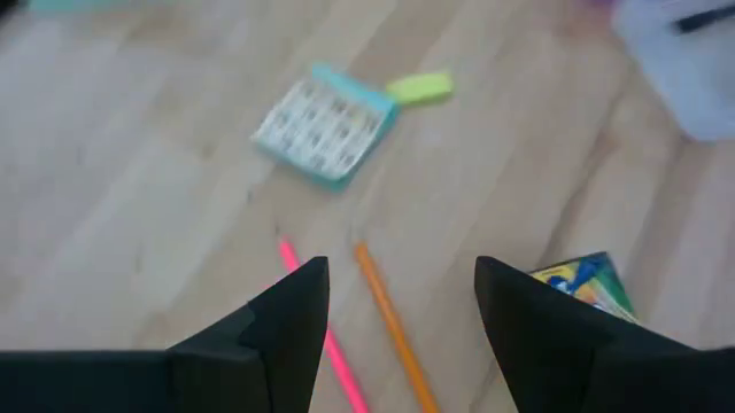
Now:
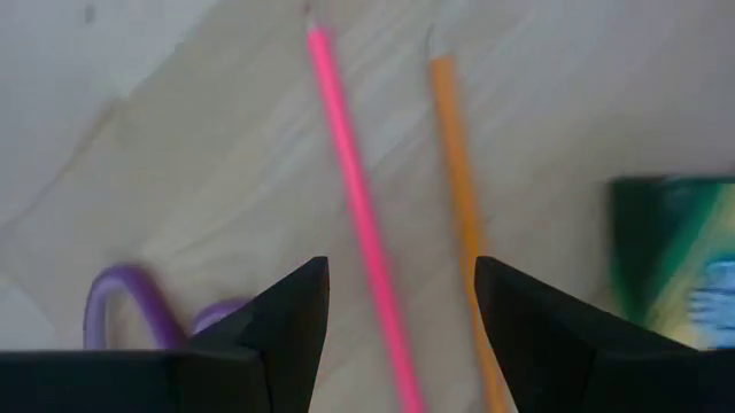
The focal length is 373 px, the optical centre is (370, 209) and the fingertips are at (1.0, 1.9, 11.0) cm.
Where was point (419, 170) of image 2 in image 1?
[361, 312]
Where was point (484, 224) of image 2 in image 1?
[410, 339]
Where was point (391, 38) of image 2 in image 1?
[326, 237]
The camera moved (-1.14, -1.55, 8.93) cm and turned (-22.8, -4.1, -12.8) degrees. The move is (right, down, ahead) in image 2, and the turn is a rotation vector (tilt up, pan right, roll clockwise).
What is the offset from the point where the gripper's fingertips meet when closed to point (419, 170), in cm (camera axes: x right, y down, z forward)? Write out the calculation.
In image 1: (361, 312)
Lens distortion: small
Corrected for the turn = (361, 312) rotated by (22.8, 4.1, 12.8) degrees = (382, 161)
Parallax in x = 382 − 419 = -37 px
Pixels from centre = 382 − 370 = 12 px
Depth = (focal length × move right − pixels from centre × move ahead) ÷ parallax = (373 × (-1.14) − 12 × 8.93) ÷ (-37) = (-425.22 − 107.16) ÷ (-37) = -532.38 ÷ (-37) = 14.4 cm
Right of the camera = (x − centre x) × depth ÷ focal length = (419 − 370) × 14.4 ÷ 373 = 1.9 cm
Down from the camera = (y − centre y) × depth ÷ focal length = (170 − 209) × 14.4 ÷ 373 = -1.5 cm
Offset = (right, down, depth) − fingertips = (1.9, -1.5, 14.4) − (1.0, 1.9, 11.0) = (0.9, -3.4, 3.4) cm
Between the fingers? no
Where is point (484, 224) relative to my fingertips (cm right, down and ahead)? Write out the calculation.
In image 1: (410, 339)
Lens distortion: small
Corrected for the turn = (410, 339) rotated by (22.8, 4.1, 12.8) degrees = (422, 195)
Parallax in x = 422 − 484 = -62 px
Pixels from centre = 422 − 370 = 52 px
Depth = (focal length × move right − pixels from centre × move ahead) ÷ parallax = (373 × (-1.14) − 52 × 8.93) ÷ (-62) = (-425.22 − 464.36) ÷ (-62) = -889.58 ÷ (-62) = 14.3 cm
Right of the camera = (x − centre x) × depth ÷ focal length = (484 − 370) × 14.3 ÷ 373 = 4.4 cm
Down from the camera = (y − centre y) × depth ÷ focal length = (224 − 209) × 14.3 ÷ 373 = 0.6 cm
Offset = (right, down, depth) − fingertips = (4.4, 0.6, 14.3) − (1.0, 1.9, 11.0) = (3.4, -1.3, 3.3) cm
Between the fingers? no
